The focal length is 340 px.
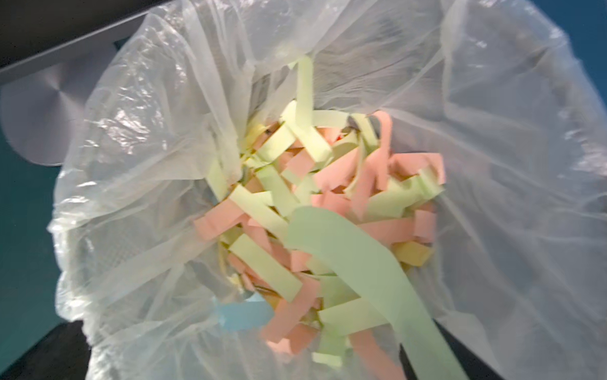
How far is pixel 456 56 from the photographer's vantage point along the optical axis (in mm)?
182

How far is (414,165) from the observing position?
308 mm

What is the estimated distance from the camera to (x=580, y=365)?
0.512 feet

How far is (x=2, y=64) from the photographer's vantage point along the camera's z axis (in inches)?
8.85

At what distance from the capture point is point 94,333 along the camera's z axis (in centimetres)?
14.4

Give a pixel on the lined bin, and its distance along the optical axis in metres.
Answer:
(543, 82), 0.163 metres

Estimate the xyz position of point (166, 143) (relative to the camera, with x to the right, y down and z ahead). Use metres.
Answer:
(-0.075, -0.024, 0.174)

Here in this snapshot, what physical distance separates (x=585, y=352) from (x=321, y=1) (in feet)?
0.569

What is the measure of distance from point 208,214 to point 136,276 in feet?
0.407

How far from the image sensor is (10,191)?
0.419 meters

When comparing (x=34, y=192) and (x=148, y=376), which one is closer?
(x=148, y=376)

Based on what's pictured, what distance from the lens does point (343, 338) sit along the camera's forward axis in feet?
0.933

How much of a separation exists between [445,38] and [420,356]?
0.140 metres

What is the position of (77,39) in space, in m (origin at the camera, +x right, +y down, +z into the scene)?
(-0.177, -0.109, 0.230)

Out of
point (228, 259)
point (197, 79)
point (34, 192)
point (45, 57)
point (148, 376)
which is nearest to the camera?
point (148, 376)

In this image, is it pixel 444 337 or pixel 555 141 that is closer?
pixel 444 337

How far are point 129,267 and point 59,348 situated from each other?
93 millimetres

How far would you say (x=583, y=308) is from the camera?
0.162 m
